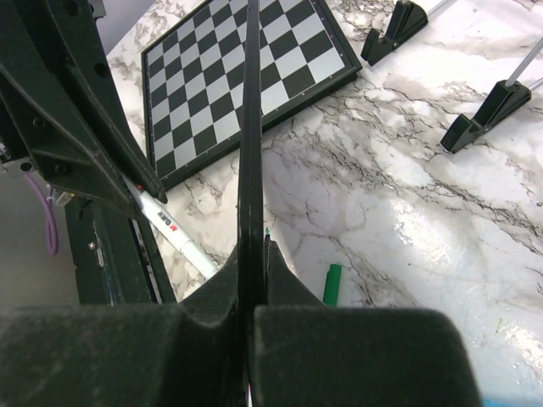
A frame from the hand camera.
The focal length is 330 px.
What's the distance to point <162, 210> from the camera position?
That's 181 millimetres.
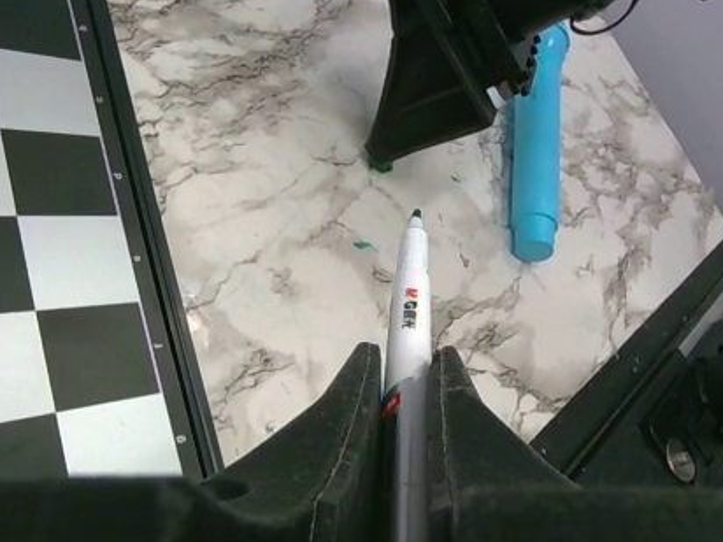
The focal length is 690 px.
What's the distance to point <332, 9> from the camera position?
That's 441 millimetres.
